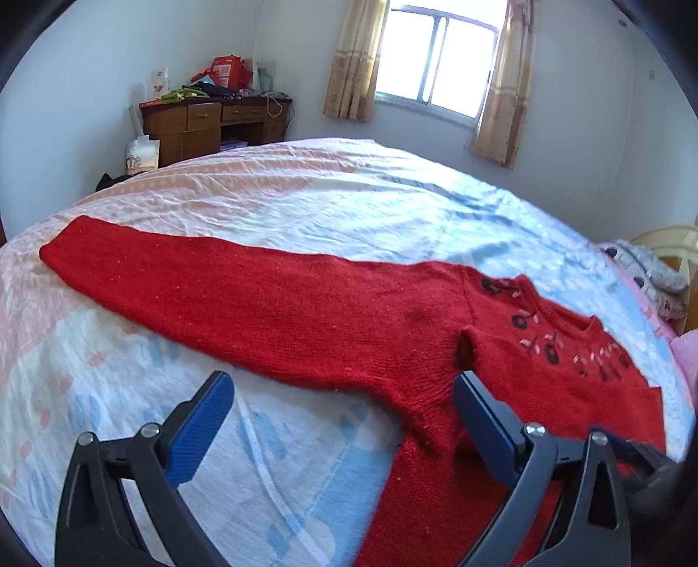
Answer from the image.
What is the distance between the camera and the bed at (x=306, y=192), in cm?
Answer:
I'd estimate 37.4 centimetres.
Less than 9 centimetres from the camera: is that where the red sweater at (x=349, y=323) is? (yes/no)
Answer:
no
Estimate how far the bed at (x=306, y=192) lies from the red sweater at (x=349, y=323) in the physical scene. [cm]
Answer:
Approximately 26.6 centimetres.
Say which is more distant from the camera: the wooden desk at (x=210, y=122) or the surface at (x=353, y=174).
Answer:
The wooden desk at (x=210, y=122), by depth.
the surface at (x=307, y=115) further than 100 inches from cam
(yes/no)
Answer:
no
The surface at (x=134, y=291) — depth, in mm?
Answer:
Looks like 157 millimetres.
